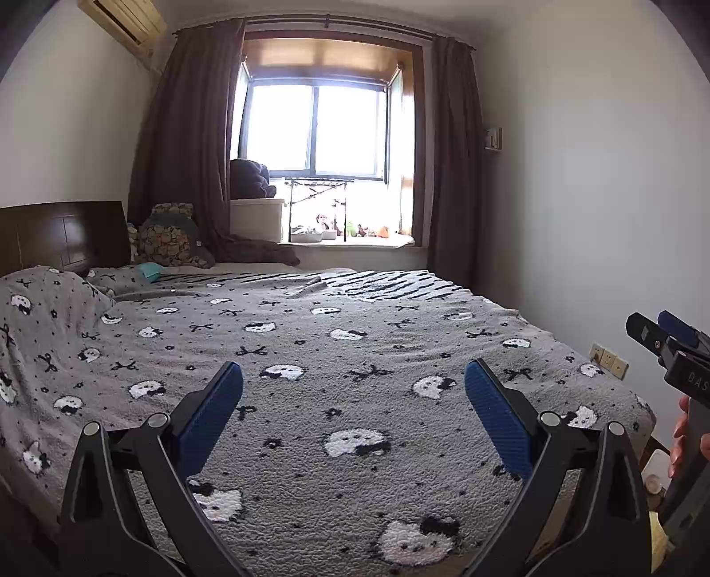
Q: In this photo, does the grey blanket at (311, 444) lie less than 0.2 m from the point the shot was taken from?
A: no
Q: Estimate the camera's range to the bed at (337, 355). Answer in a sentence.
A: The bed at (337, 355) has a depth from the camera of 0.63 m.
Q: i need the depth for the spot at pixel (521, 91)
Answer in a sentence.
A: The range from the camera to the spot at pixel (521, 91) is 1.28 m.
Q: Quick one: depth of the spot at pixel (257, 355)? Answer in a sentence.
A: By my estimate, the spot at pixel (257, 355) is 0.62 m from the camera.
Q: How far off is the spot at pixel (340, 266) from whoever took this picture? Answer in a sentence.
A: The spot at pixel (340, 266) lies at roughly 1.90 m from the camera.
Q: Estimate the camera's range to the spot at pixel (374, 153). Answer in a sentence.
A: Relative to the camera, the spot at pixel (374, 153) sits at a depth of 2.50 m.
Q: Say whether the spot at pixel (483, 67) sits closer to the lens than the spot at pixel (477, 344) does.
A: no
